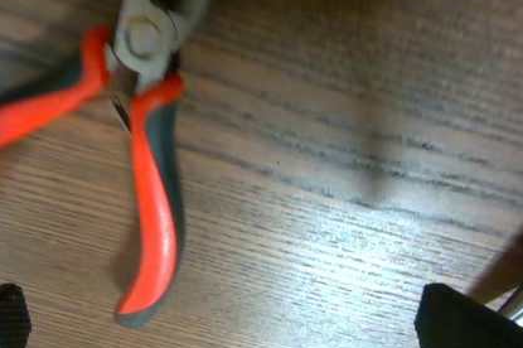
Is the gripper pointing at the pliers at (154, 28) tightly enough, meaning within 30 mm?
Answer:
no
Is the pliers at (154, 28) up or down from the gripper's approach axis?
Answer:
up
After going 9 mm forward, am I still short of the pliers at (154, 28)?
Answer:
yes
